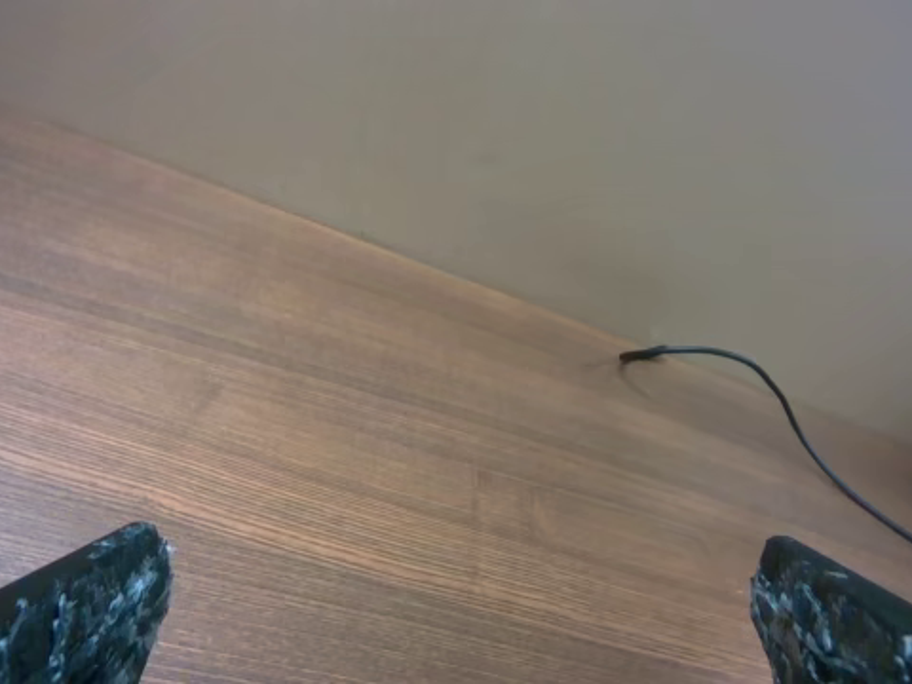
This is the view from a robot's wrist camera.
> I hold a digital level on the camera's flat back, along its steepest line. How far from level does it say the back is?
62°
